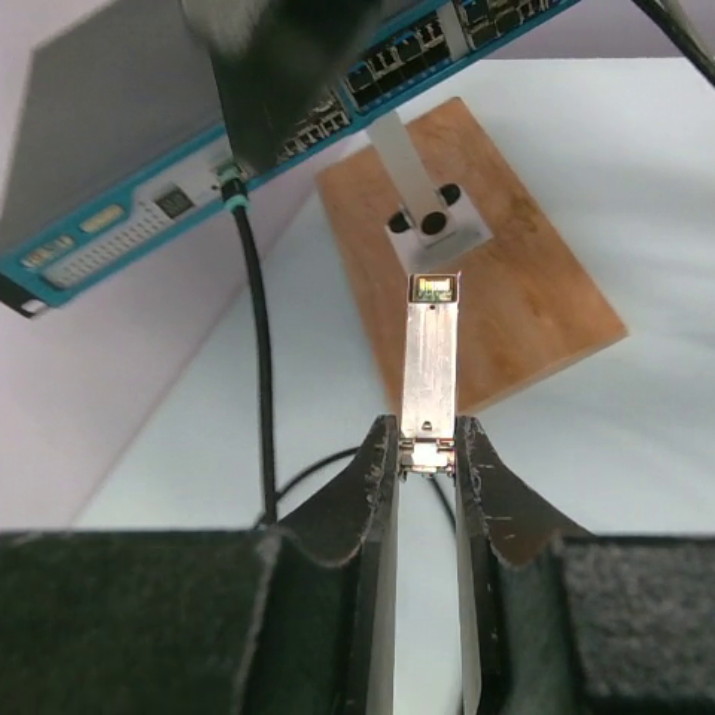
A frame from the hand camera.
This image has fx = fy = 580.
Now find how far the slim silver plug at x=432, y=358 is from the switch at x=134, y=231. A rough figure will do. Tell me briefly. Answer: That's roughly 26cm.
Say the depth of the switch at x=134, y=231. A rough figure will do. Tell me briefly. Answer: The switch at x=134, y=231 sits about 33cm away.
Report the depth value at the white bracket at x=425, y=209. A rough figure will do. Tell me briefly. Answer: Approximately 55cm.
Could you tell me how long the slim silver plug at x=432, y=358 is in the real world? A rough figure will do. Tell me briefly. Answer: around 5cm
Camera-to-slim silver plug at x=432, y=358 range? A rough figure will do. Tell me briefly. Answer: The slim silver plug at x=432, y=358 sits about 14cm away.
